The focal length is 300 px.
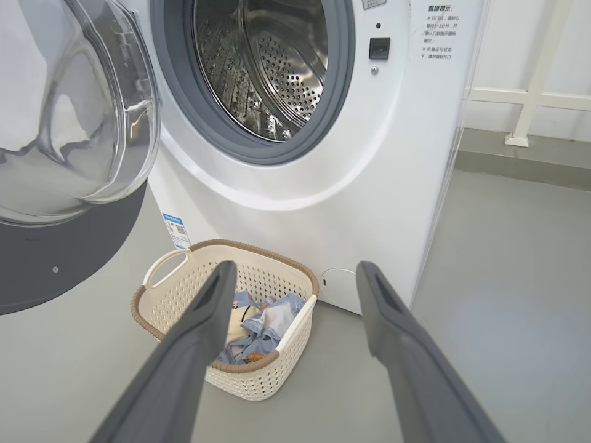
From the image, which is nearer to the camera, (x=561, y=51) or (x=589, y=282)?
(x=589, y=282)

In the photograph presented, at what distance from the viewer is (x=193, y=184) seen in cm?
57.0

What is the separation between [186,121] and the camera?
1.682 feet

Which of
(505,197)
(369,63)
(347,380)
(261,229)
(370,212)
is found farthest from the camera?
(505,197)

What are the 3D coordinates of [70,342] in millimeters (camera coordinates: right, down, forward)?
(-434, 234, 566)

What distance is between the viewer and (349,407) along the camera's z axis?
44.5 centimetres

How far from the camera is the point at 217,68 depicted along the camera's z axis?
1.887 feet

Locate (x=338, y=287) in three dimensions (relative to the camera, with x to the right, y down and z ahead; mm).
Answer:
(73, 115, 541)

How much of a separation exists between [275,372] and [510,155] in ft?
3.200

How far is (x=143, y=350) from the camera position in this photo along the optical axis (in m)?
0.544

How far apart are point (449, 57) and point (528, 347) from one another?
1.602 feet

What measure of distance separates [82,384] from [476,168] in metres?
1.161

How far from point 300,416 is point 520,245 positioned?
62.4 centimetres

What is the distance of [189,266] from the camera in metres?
0.565

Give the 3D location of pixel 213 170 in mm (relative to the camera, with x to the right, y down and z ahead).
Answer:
(-148, -91, 546)

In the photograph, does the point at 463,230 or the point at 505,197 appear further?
the point at 505,197

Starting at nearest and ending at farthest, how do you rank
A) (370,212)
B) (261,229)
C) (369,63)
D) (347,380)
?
(369,63) → (370,212) → (347,380) → (261,229)

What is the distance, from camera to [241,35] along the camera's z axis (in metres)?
0.709

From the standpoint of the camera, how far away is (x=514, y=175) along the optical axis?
96.8 cm

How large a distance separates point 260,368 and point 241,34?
2.333 ft

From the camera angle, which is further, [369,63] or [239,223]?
[239,223]

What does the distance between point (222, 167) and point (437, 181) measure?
0.344m

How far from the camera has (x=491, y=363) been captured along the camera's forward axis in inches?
19.20
